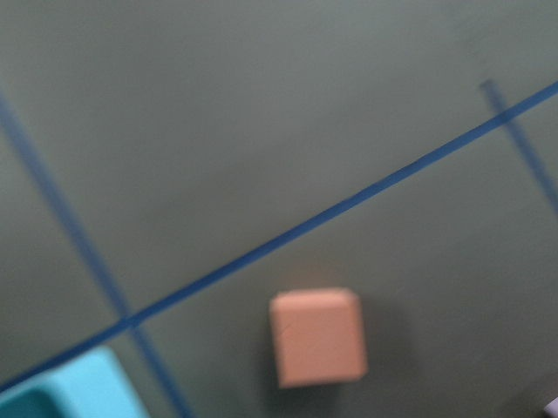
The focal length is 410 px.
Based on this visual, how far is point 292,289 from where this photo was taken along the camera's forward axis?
1.206 feet

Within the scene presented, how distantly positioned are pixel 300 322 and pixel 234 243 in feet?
0.318

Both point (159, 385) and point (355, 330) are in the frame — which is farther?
point (159, 385)

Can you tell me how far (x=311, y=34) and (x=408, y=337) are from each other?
291mm

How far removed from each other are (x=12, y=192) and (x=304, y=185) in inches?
10.26

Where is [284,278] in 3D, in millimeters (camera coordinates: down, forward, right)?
(61, 368, 5)

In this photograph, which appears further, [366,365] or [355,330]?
[366,365]

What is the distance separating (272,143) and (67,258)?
210 mm

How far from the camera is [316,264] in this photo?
36.9 cm

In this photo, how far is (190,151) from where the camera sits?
0.366 metres

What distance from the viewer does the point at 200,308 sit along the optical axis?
0.365 metres

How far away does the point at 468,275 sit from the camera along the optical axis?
372 millimetres

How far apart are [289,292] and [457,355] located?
0.165 metres

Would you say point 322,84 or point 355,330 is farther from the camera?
point 322,84

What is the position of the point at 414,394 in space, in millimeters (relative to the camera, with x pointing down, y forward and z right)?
(167, 369, 123)

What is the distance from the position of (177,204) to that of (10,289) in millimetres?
166

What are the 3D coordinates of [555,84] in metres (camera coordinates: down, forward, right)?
(-0.119, 0.379, 0.260)

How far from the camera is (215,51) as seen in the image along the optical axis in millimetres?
368

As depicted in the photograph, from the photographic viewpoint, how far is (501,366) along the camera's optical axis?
0.371 m

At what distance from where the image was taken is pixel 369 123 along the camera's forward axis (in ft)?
1.221

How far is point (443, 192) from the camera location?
0.373 m
